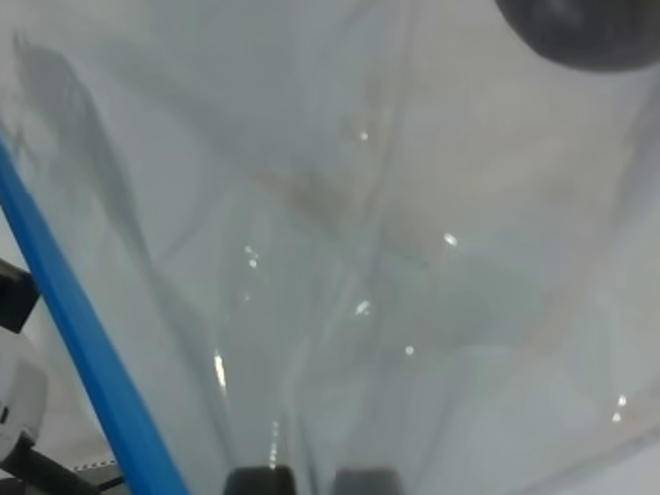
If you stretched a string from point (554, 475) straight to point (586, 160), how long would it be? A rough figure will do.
8 centimeters

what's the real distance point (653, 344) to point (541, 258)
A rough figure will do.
3 centimeters

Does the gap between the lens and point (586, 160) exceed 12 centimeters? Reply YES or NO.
YES

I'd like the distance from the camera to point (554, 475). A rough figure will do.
28 centimeters

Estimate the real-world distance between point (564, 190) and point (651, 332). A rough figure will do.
4 centimeters

